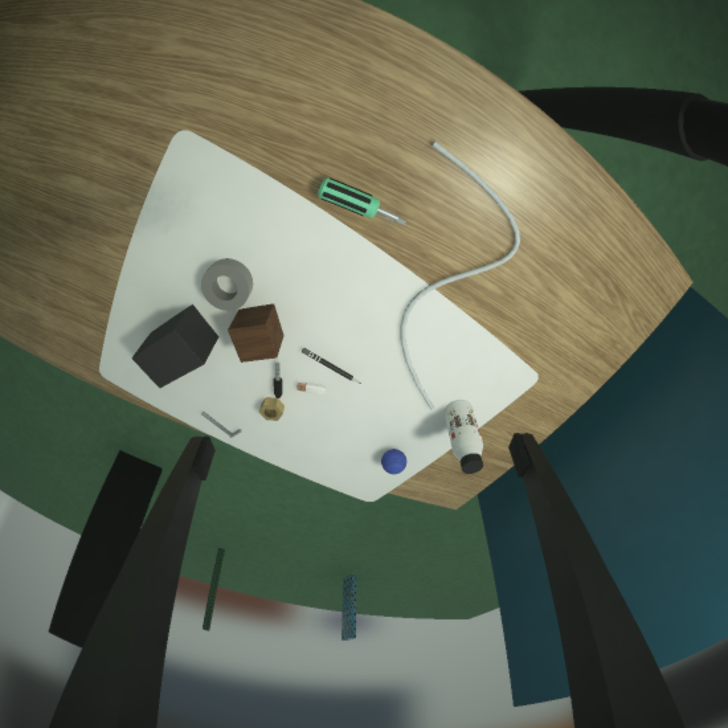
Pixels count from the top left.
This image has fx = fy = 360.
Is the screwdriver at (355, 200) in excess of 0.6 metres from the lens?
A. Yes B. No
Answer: B
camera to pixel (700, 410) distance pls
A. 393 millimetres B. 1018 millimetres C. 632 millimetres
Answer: A
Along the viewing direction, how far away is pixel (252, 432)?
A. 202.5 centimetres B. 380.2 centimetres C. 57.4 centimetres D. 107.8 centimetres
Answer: C
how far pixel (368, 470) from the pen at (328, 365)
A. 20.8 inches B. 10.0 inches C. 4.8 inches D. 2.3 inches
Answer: B
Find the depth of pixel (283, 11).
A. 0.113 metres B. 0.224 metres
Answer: B
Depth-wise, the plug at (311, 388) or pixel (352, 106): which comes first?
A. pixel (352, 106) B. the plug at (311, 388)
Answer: A
